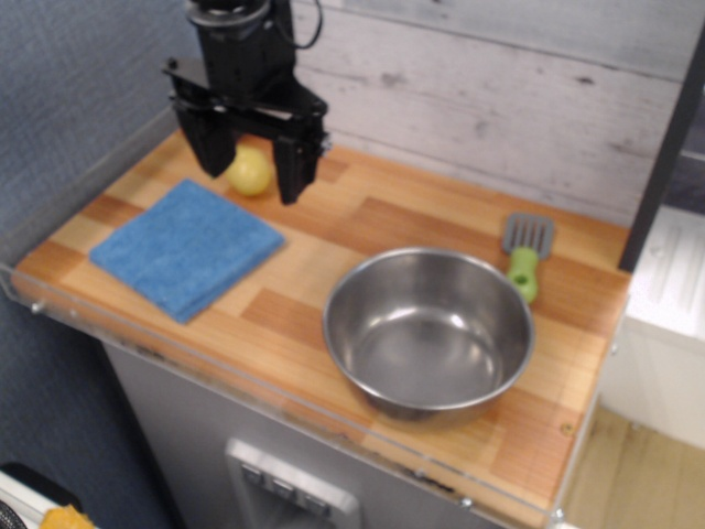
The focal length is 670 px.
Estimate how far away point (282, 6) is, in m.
0.342
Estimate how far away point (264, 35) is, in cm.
33.7
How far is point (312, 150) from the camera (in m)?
0.361
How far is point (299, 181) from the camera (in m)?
0.373
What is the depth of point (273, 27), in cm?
34.1
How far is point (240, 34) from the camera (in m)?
0.317
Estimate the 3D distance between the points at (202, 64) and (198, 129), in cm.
3.6
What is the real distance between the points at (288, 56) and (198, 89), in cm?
5.2
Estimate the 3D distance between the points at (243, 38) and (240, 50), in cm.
0.6
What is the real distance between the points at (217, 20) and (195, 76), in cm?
5.6
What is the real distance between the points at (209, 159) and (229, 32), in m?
0.102
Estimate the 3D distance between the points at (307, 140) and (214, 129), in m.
0.074
